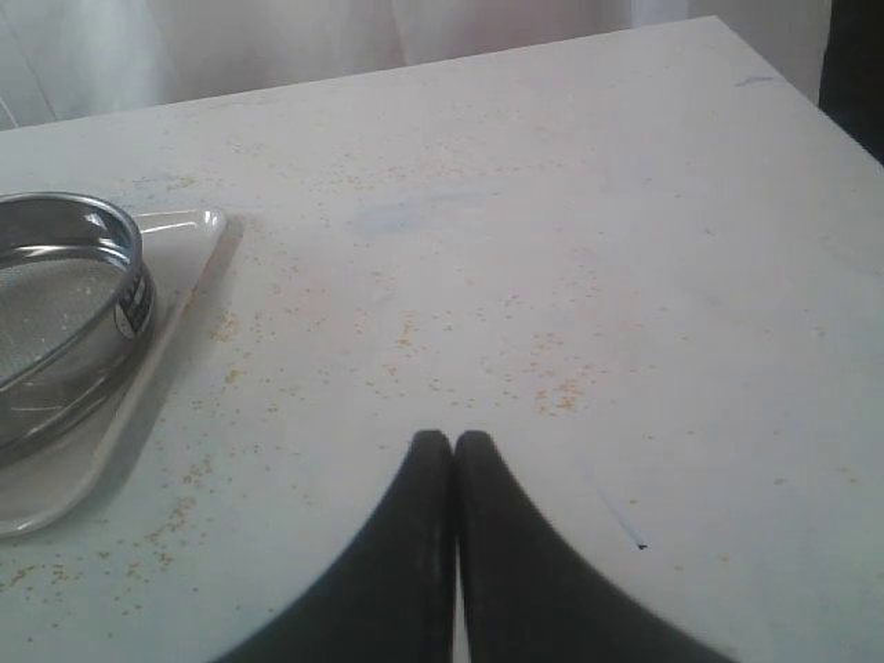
With respect to the gripper tips, the lateral displacement of the white tray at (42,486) is nineteen centimetres left.
The separation between the fingertips and the sieve measures forty-one centimetres.
The approach depth from the fingertips to the white tray is about seventeen centimetres.
